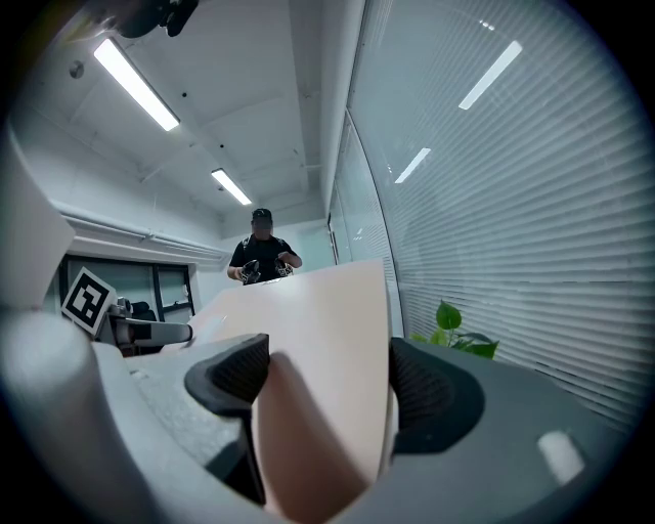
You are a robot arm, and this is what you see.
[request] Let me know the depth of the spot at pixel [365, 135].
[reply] Somewhere near 2.8 feet.
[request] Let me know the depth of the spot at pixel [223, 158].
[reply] Somewhere near 7.2 feet.
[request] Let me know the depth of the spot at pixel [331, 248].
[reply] Somewhere near 13.4 feet.
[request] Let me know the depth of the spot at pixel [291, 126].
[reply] Somewhere near 6.6 feet.
